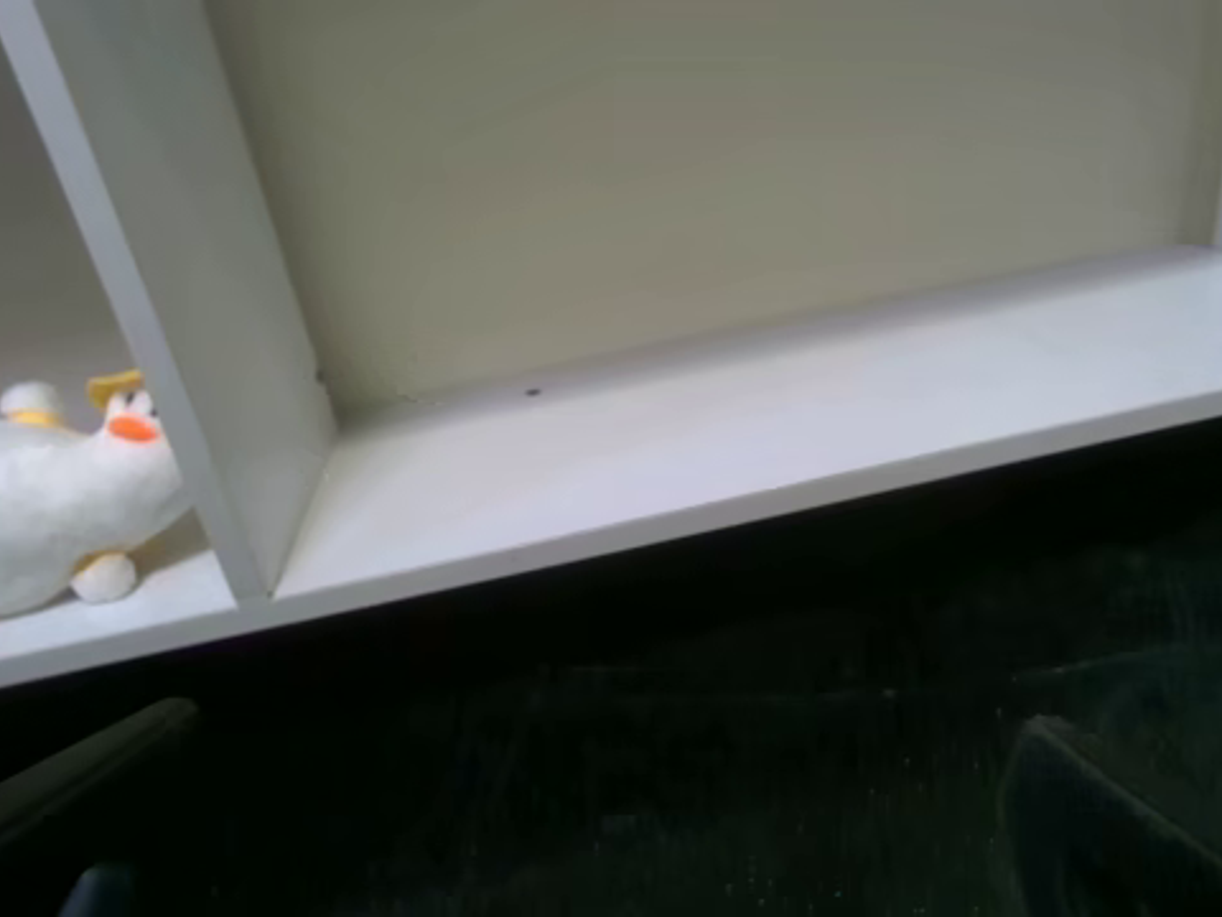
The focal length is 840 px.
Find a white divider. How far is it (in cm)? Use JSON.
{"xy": [118, 72], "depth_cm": 27.3}
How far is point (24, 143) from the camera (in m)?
0.39
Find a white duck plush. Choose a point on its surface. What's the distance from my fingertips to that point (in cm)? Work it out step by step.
Where the fingertips would meet: pixel (611, 723), depth ≈ 9.9 cm
White duck plush: pixel (29, 500), depth ≈ 30.8 cm
Forward = object depth − fingertip depth = 30.8 − 9.9 = 20.9 cm
Right of the fingertips ≈ -21.6 cm
Down from the fingertips ≈ -1.8 cm
Distance = √(forward² + right² + down²) = √(20.9² + (-21.6)² + (-1.8)²) = 30.1 cm
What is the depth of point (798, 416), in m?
0.37
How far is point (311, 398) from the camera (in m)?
0.42
